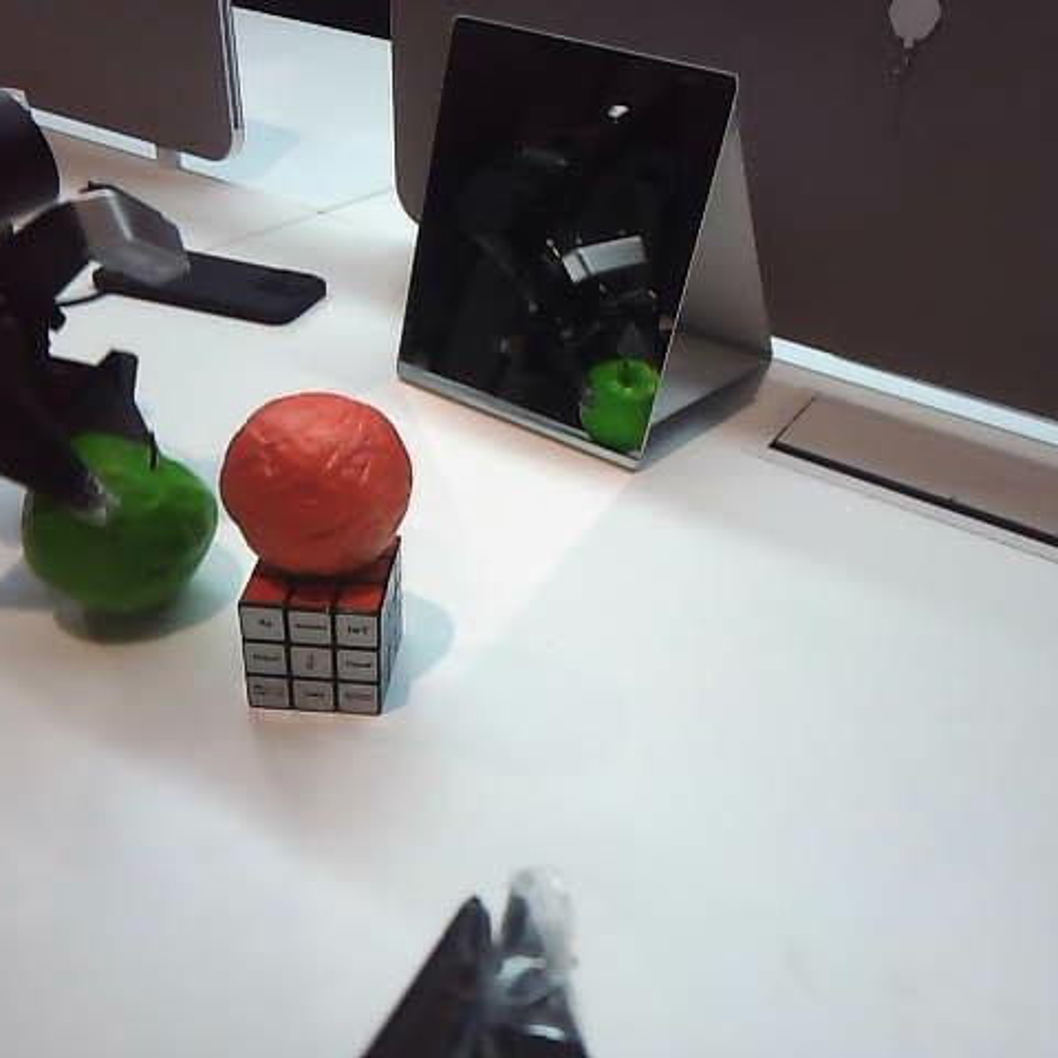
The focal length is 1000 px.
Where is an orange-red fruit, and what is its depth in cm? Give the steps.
Position in the image: (314, 479)
Endpoints: (228, 454), (404, 513)
Apparent span = sqrt((404 - 228)**2 + (513 - 454)**2) = 186 px
Real span ~ 7.2 cm
Distance from the camera = focal length * real span / apparent span = 1000 * 7.2 / 186 = 38.7 cm
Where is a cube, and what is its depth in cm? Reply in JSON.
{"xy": [320, 633], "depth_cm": 41.2}
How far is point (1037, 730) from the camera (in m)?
0.47
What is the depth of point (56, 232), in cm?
43.3
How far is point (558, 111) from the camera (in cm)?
60.5
